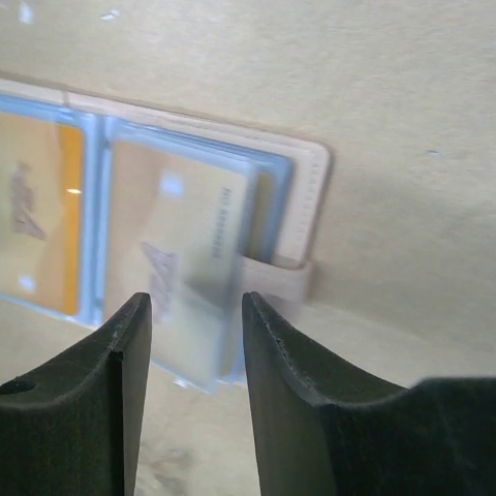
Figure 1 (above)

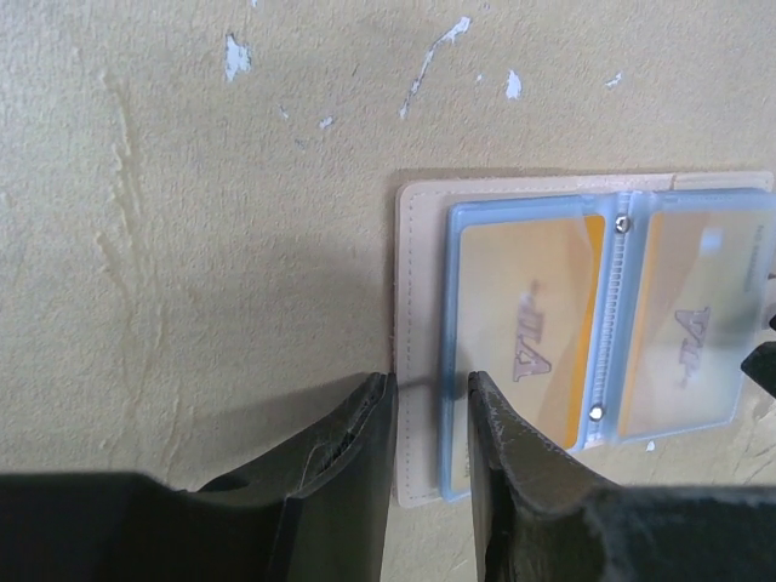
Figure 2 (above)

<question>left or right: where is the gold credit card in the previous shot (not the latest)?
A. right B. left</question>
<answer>B. left</answer>
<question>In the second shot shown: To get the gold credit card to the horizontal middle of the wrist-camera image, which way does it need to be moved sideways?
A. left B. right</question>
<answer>A. left</answer>
